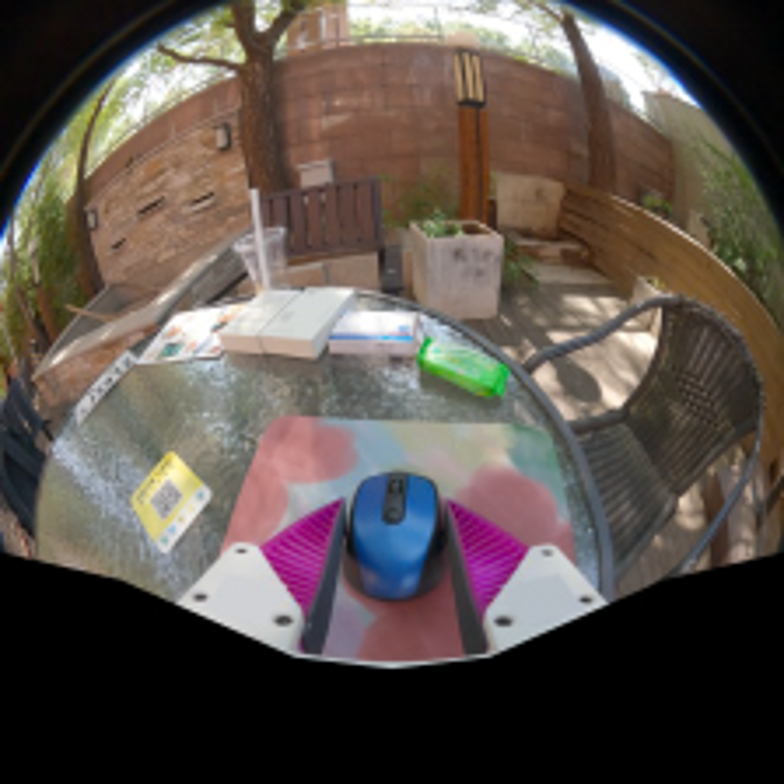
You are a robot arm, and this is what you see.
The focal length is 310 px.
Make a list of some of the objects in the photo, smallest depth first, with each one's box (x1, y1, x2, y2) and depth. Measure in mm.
yellow QR code card: [133, 452, 210, 553]; 216 mm
colorful mouse pad: [220, 416, 574, 662]; 220 mm
green plastic package: [416, 336, 511, 396]; 287 mm
white box: [329, 312, 424, 357]; 334 mm
white box: [262, 287, 354, 357]; 346 mm
white box: [217, 290, 298, 354]; 349 mm
clear plastic cup: [231, 228, 287, 294]; 393 mm
brown wooden bench: [259, 178, 385, 266]; 938 mm
stone planter: [410, 220, 504, 318]; 1502 mm
stone planter: [497, 172, 567, 238]; 2576 mm

